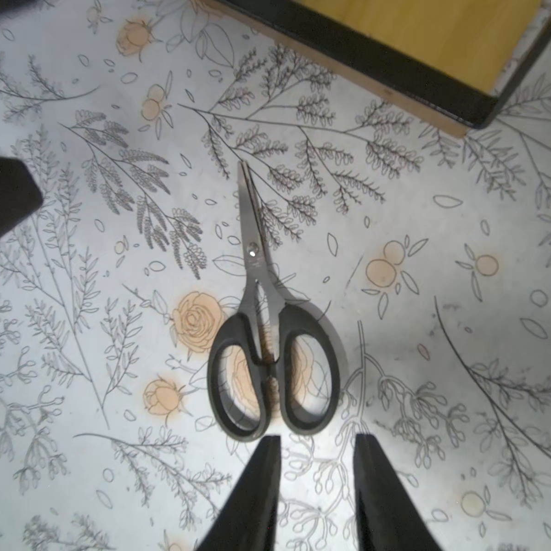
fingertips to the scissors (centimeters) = 6.1
